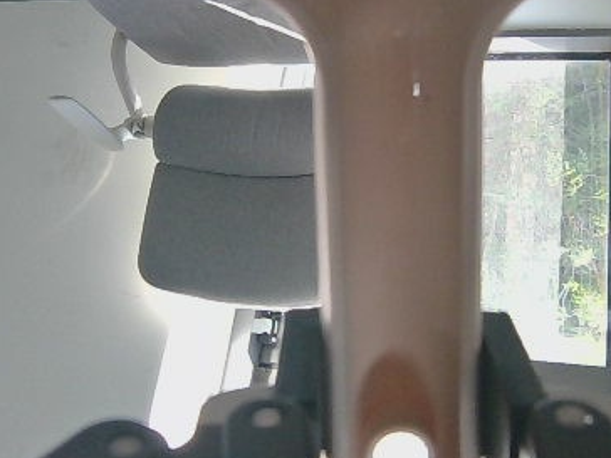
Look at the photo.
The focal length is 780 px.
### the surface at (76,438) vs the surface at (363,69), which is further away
surface at (363,69)

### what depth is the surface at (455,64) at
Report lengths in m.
0.131

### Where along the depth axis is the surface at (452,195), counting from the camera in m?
0.133

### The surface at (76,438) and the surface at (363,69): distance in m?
0.073

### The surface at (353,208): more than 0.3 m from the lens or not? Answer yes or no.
no

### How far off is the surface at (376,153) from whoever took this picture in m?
0.134

